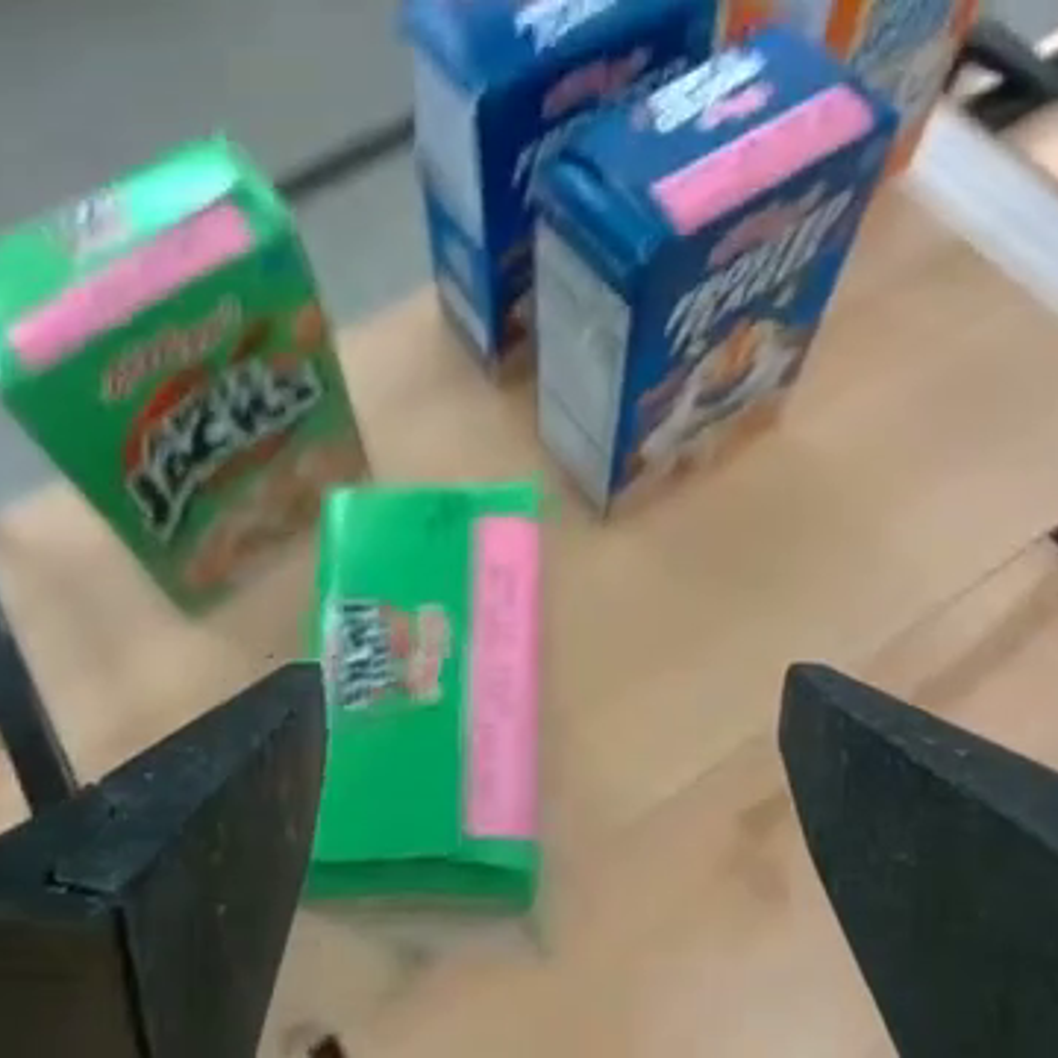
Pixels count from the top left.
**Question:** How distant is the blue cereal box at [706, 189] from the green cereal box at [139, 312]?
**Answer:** around 12.1cm

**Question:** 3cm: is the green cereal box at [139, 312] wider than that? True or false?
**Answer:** true

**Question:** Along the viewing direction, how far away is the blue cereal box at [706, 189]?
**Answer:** around 19.9cm

